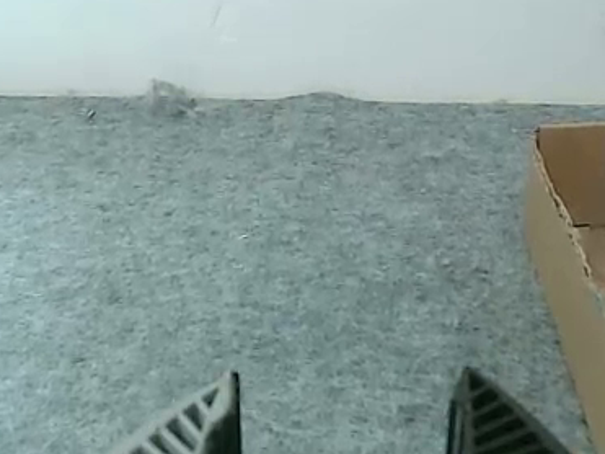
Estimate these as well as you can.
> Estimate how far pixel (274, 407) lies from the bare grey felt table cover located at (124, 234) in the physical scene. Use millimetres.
171 mm
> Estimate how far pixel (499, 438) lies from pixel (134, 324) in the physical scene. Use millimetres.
311 mm
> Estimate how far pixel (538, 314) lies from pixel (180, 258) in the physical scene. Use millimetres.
204 mm
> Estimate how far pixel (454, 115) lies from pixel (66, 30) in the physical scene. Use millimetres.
318 mm
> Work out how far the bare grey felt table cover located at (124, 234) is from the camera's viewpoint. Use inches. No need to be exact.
18 in
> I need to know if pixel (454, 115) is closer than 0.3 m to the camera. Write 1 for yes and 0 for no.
0
